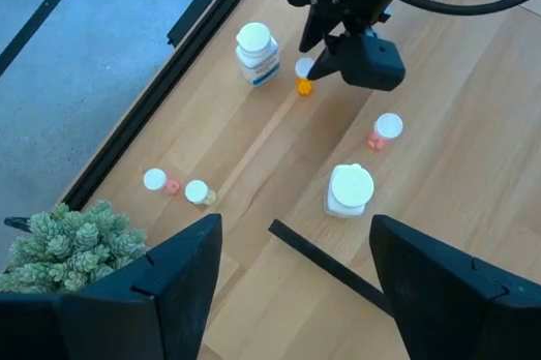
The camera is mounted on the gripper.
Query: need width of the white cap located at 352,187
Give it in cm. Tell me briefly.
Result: Probably around 3.9 centimeters.
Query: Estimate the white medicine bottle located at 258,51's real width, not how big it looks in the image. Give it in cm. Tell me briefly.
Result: Somewhere near 5.3 centimeters.
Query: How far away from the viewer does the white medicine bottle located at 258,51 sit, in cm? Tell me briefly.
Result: 40.3 centimeters or so.
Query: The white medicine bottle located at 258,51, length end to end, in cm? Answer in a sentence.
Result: It's about 8.3 centimeters long.
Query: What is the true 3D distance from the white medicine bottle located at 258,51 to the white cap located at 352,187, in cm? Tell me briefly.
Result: 20.6 centimeters or so.
